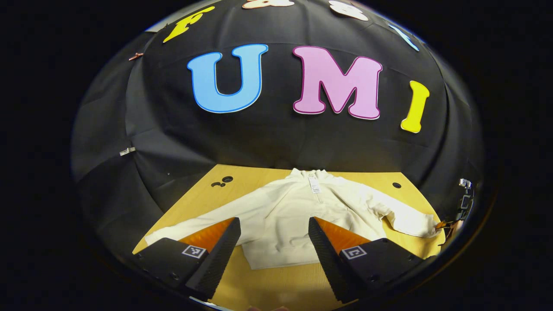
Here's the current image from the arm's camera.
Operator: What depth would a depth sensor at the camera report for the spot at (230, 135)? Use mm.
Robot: 592
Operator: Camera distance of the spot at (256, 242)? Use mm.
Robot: 314
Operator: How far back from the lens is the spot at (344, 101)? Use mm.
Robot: 414
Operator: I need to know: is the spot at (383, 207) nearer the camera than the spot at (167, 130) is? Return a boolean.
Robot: True
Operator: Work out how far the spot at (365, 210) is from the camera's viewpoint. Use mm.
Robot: 382
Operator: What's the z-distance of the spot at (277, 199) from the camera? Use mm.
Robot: 496
